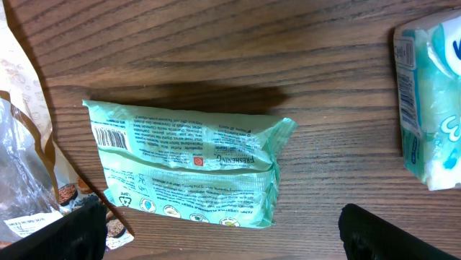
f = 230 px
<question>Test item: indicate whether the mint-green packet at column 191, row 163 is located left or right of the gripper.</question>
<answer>The mint-green packet at column 191, row 163? left.</answer>
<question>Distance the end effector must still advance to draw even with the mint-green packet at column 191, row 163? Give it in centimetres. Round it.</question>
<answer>The mint-green packet at column 191, row 163 is 4 cm ahead.</answer>
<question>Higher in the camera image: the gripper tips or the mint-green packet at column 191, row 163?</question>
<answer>In the camera image, the mint-green packet at column 191, row 163 appears higher than the gripper tips.</answer>
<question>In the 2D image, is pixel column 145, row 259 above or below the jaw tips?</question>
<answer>Pixel column 145, row 259 appears below the jaw tips in the 2D image.</answer>
